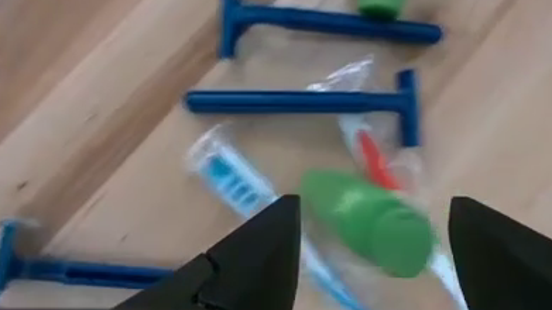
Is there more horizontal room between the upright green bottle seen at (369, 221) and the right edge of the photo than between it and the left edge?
No.

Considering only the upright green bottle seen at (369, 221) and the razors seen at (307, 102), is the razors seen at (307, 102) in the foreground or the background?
The background.

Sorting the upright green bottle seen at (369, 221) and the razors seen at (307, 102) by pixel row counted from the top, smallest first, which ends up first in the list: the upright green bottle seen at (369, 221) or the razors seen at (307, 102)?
The razors.

